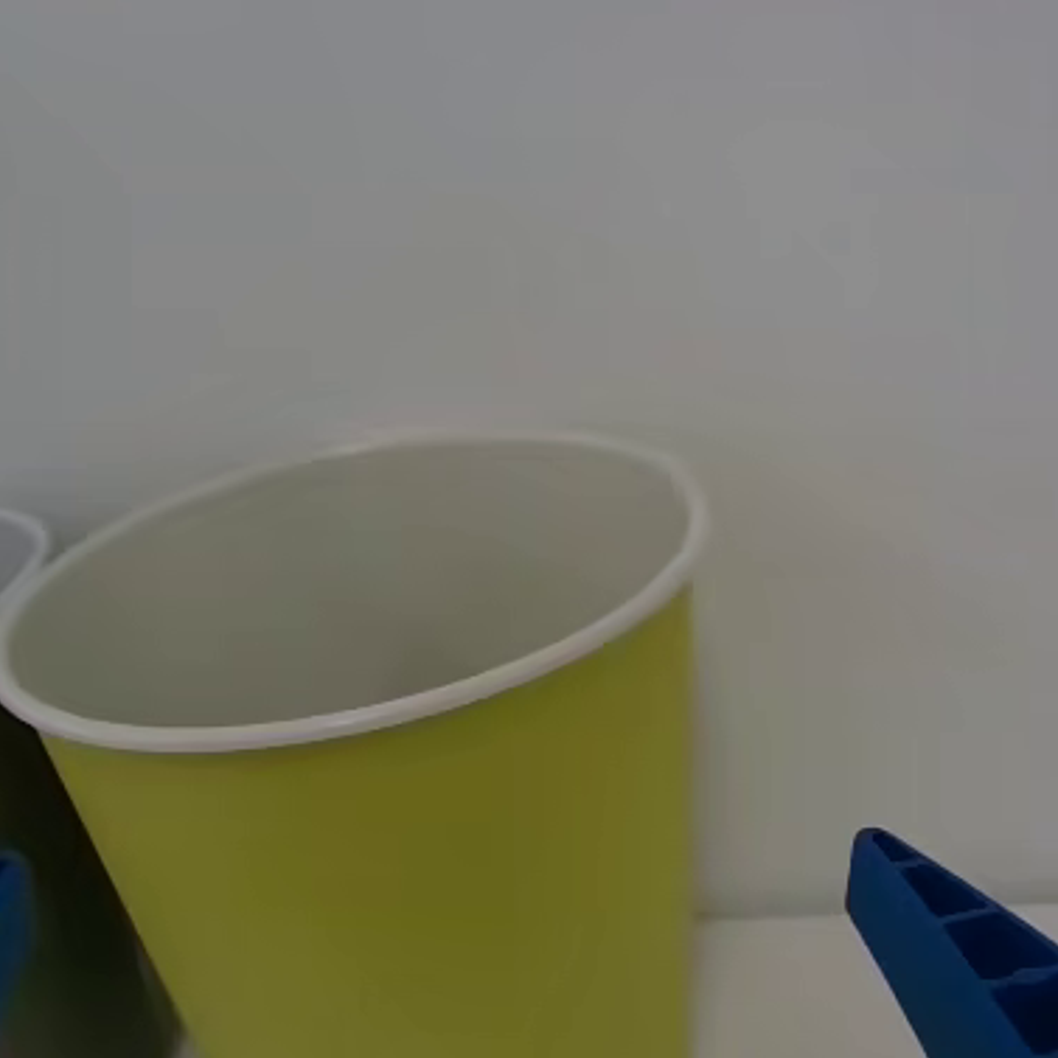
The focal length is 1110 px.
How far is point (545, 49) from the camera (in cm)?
34.7
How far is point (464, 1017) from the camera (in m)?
0.279
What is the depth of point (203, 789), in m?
0.243
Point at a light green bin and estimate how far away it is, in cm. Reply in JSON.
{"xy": [430, 975], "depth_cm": 27.0}
